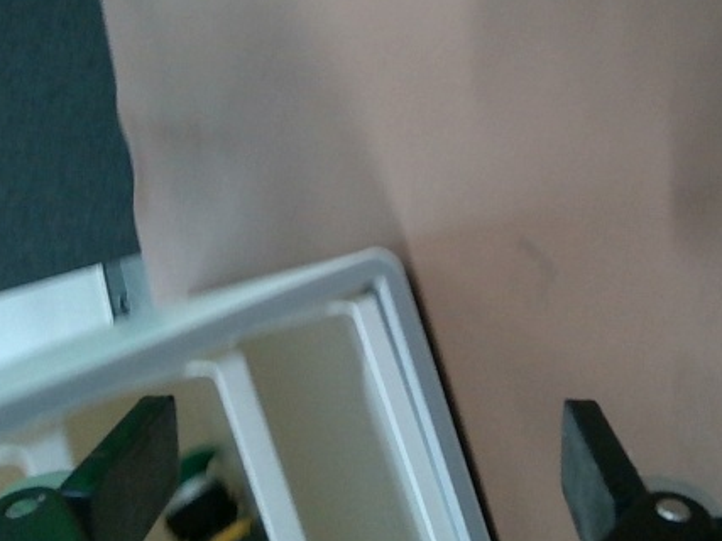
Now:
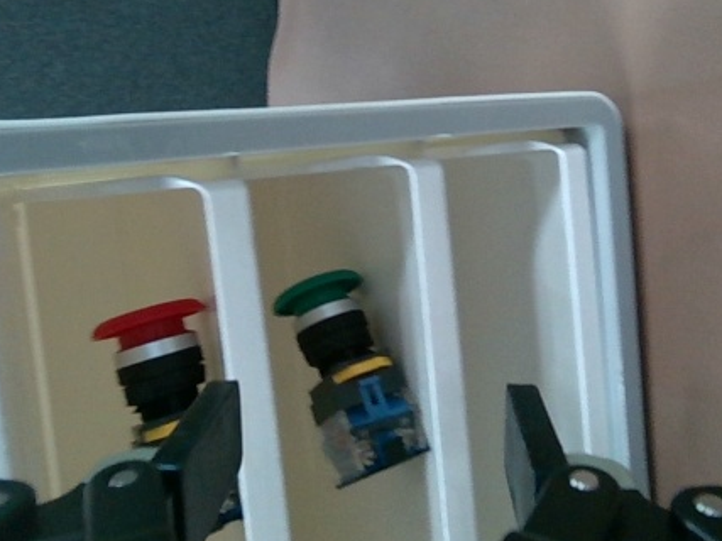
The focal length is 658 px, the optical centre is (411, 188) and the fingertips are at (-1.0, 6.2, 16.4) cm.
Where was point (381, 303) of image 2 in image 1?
[231, 472]
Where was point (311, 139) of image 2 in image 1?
[112, 382]
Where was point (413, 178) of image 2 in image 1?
[219, 378]
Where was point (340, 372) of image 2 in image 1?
out of view
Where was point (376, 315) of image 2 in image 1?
[232, 481]
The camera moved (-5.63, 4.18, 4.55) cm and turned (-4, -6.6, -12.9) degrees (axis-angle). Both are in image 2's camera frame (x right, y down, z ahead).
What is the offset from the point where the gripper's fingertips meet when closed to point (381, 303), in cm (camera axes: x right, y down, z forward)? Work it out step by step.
In image 1: (231, 472)
Lens distortion: small
Without the rotation = (231, 472) rotated by (4, 6.6, 12.9) degrees = (263, 376)
Parallax in x = 263 - 381 = -118 px
Pixels from centre = 263 - 411 = -148 px
Depth = (focal length · move right - pixels from centre · move ahead) / parallax = (658 · (-5.63) - (-148) · 4.55) / (-118) = (-3704.54 - (-673.4)) / (-118) = -3031.14 / (-118) = 25.7 cm
Right of the camera = (x - centre x) · depth / focal length = (381 - 411) · 25.7 / 658 = -1.2 cm
Down from the camera = (y - centre y) · depth / focal length = (303 - 188) · 25.7 / 658 = 4.5 cm
Offset = (right, down, depth) - fingertips = (-1.2, 4.5, 25.7) - (-1.0, 6.2, 16.4) = (-0.2, -1.7, 9.3) cm
Between the fingers? no
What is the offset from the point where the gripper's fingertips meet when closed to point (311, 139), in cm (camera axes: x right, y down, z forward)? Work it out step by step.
In image 1: (112, 382)
Lens distortion: small
Without the rotation = (112, 382) rotated by (4, 6.6, 12.9) degrees = (174, 267)
Parallax in x = 174 - 311 = -137 px
Pixels from centre = 174 - 411 = -237 px
Depth = (focal length · move right - pixels from centre · move ahead) / parallax = (658 · (-5.63) - (-237) · 4.55) / (-137) = (-3704.54 - (-1078.35)) / (-137) = -2626.19 / (-137) = 19.2 cm
Right of the camera = (x - centre x) · depth / focal length = (311 - 411) · 19.2 / 658 = -2.9 cm
Down from the camera = (y - centre y) · depth / focal length = (139 - 188) · 19.2 / 658 = -1.4 cm
Offset = (right, down, depth) - fingertips = (-2.9, -1.4, 19.2) - (-1.0, 6.2, 16.4) = (-1.9, -7.6, 2.8) cm
Between the fingers? no
